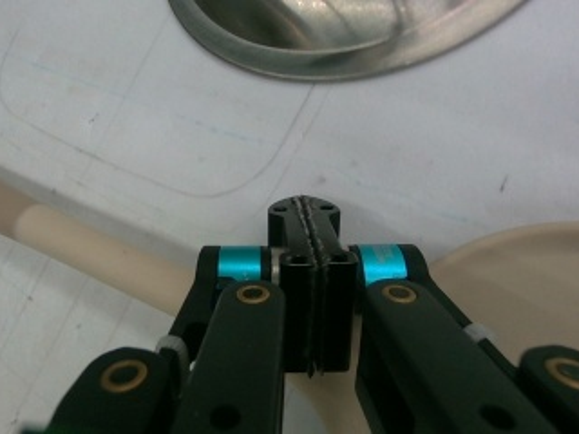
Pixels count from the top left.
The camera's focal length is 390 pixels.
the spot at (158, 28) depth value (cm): 15
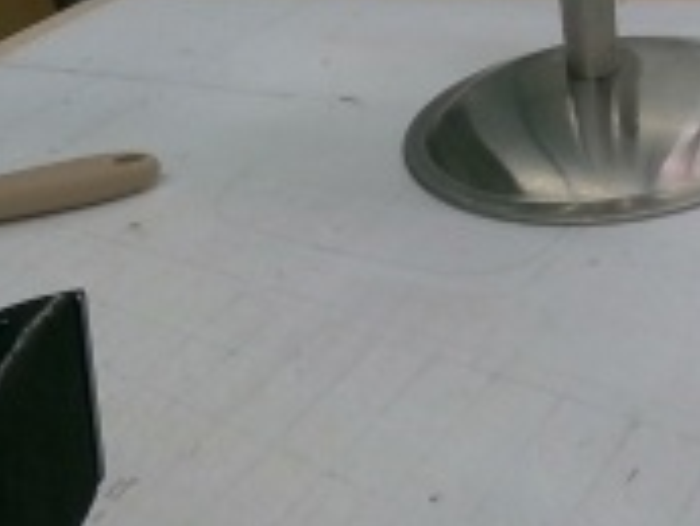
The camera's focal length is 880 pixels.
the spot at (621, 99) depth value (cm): 32
